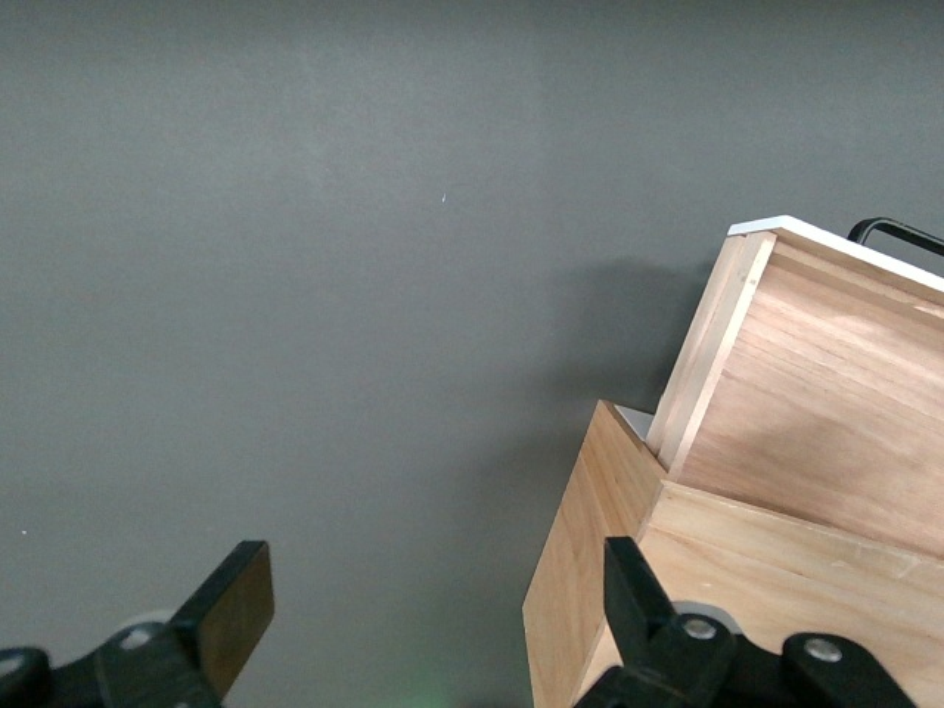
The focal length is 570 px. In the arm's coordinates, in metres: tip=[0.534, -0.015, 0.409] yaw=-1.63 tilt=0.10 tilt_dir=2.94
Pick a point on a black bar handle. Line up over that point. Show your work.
Black bar handle: pixel (882, 224)
Going straight down, the gripper lands at: (472, 343)
Error right in the image ≈ 0.304 m
Error up in the image ≈ 0.107 m
Image right, in the arm's axes = (cos(yaw), sin(yaw)) = (cos(-1.63), sin(-1.63)) = (-0.059, -0.998)
Image up, in the arm's axes = (-sin(yaw), cos(yaw)) = (0.998, -0.059)
Move = error right × image right + error up × image up = 0.304 × (-0.059, -0.998) + 0.107 × (0.998, -0.059) = (0.089, -0.310) m
Goal = tip + move = (0.534, -0.015) + (0.089, -0.310) = (0.623, -0.325) m
Length of the move = √(0.089² + (-0.310)²) = 0.323 m
Lined up to begin with (within 0.02 m)? 0.323 ≥ 0.02, so no
